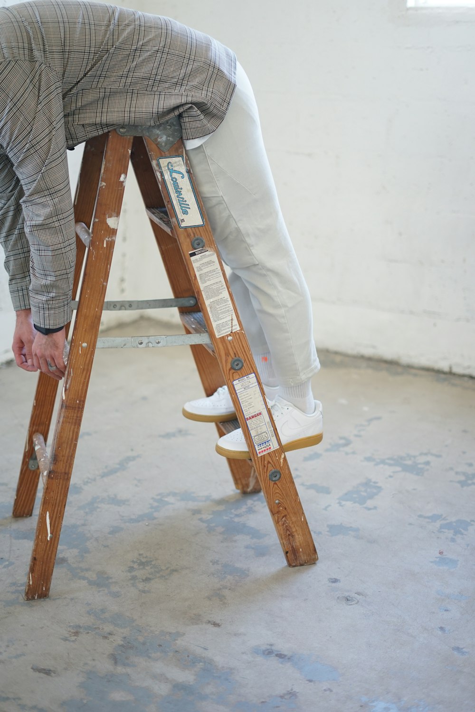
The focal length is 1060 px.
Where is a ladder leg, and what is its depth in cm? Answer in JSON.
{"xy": [78, 367], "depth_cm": 265.1}
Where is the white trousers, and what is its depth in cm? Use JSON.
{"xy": [255, 238], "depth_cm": 266.7}
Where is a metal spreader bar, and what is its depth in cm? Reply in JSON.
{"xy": [151, 341], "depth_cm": 275.4}
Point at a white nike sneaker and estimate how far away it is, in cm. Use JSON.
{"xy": [287, 430], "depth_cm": 286.2}
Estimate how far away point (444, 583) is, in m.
2.822
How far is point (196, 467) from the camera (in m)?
3.460
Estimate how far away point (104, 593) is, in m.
2.750
